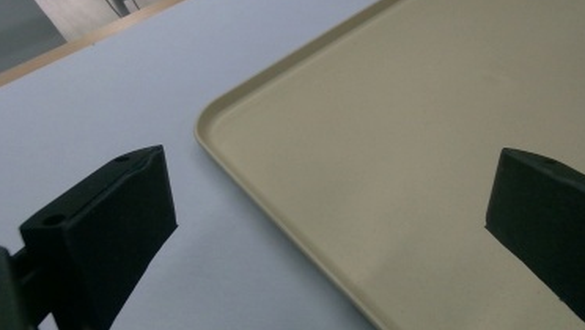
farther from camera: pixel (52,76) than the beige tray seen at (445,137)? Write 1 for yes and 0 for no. 1
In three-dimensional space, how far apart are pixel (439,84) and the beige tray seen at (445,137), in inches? The direct distance between pixel (439,84) and the beige tray seen at (445,137) works out to 2.1in.
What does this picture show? An empty beige tray with a raised rim and a rounded corner lies on a pale table, with two dark gripper fingers in the foreground.
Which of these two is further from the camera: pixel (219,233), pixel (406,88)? Of the pair pixel (219,233) and pixel (406,88), the one farther out is pixel (406,88).
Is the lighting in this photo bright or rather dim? The lighting is rather dim.
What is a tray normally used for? Carrying or holding items
